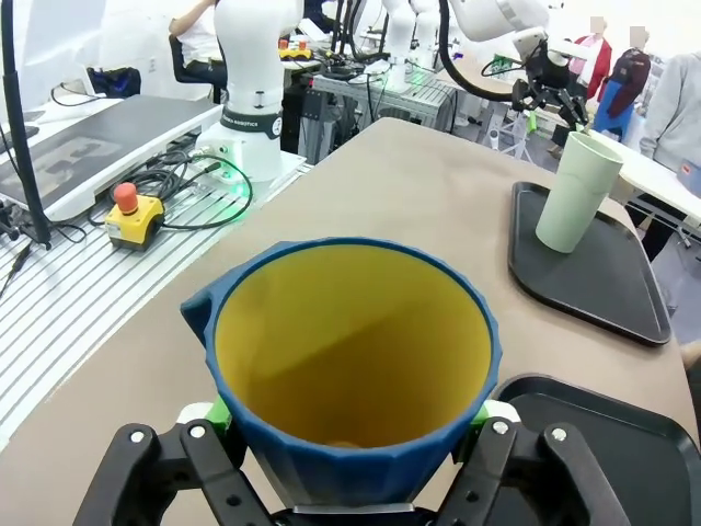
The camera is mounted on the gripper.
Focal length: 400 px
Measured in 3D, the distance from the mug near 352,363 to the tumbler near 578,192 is forty-five centimetres.
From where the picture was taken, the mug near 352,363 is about fifteen centimetres away.
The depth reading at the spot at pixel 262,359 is thirteen centimetres.
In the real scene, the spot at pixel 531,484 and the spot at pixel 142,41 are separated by three hundred eighteen centimetres, point to point.
